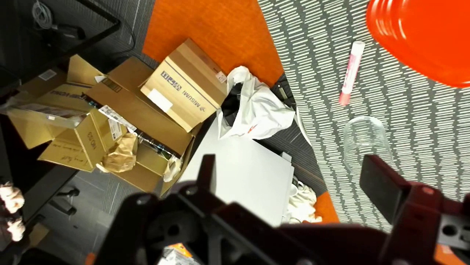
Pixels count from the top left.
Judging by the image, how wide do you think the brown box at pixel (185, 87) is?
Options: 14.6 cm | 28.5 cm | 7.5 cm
28.5 cm
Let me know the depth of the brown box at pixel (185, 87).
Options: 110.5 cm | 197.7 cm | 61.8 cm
110.5 cm
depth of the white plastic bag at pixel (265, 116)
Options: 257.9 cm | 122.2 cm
122.2 cm
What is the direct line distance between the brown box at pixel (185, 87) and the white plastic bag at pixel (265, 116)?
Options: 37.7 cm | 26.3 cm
37.7 cm
